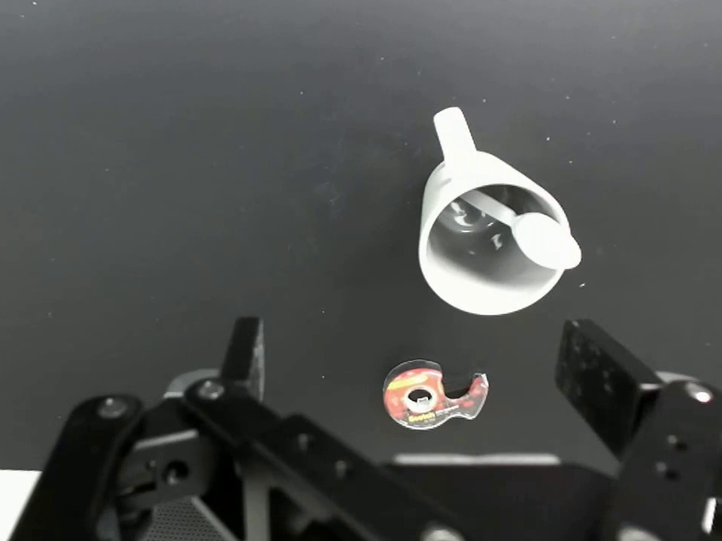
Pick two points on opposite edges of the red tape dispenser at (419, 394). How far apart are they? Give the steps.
True size ~ 9.0 cm
Edges: (384, 386), (480, 409)
Size in pixels = sqrt((480 - 384)**2 + (409 - 386)**2) = 99 px
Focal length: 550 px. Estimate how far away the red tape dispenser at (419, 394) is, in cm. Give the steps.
Depth = focal length * true size / size in pixels = 550 * 9.0 / 99 = 50.0 cm
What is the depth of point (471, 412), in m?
0.510
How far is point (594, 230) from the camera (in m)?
0.441
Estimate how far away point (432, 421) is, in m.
0.517
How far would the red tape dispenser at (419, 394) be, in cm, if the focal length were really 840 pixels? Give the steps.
Depth = focal length * true size / size in pixels = 840 * 9.0 / 99 = 76.4 cm
